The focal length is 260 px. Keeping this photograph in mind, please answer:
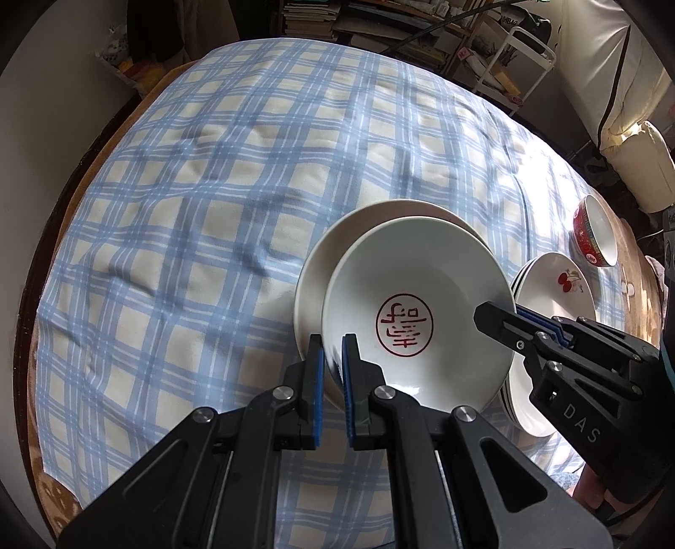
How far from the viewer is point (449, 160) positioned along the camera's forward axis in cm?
23.7

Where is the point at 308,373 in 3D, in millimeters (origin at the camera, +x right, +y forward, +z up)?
(-9, 90, -36)

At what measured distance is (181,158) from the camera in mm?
206

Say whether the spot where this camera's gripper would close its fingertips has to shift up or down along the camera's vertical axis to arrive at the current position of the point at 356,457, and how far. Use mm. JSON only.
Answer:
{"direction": "down", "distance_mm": 100}

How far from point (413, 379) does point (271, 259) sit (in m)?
0.127

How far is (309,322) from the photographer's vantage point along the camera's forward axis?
0.466ft

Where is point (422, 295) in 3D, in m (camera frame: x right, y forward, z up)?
(0.056, 0.160, -0.013)

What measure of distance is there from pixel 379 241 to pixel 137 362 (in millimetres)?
191

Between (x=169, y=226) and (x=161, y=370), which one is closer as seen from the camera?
(x=161, y=370)

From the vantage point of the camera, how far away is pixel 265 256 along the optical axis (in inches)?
7.22

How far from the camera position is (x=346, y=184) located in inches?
8.19

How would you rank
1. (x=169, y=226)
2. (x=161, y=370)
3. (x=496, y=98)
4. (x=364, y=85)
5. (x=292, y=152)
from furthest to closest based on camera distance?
(x=496, y=98) > (x=364, y=85) > (x=292, y=152) > (x=169, y=226) > (x=161, y=370)

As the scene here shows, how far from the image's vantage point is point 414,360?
0.155 m

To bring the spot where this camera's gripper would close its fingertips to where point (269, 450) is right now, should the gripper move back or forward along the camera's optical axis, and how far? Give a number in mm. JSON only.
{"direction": "back", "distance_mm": 77}

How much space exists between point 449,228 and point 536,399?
0.099 metres

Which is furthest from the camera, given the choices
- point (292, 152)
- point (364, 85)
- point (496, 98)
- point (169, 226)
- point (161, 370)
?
point (496, 98)

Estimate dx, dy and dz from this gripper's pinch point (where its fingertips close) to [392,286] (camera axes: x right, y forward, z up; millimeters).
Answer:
(36, 26, 28)

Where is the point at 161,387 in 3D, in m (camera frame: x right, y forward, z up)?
(-0.123, 0.144, -0.080)

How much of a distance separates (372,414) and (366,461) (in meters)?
0.131

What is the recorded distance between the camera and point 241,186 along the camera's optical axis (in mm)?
195

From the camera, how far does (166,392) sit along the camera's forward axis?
0.143 m

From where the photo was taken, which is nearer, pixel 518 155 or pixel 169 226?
pixel 169 226

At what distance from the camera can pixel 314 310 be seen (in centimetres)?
14.5

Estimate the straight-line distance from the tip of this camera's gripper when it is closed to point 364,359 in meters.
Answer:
0.033

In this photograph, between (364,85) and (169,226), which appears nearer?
(169,226)

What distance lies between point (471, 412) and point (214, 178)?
0.236 metres

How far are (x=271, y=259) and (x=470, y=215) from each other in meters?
0.184
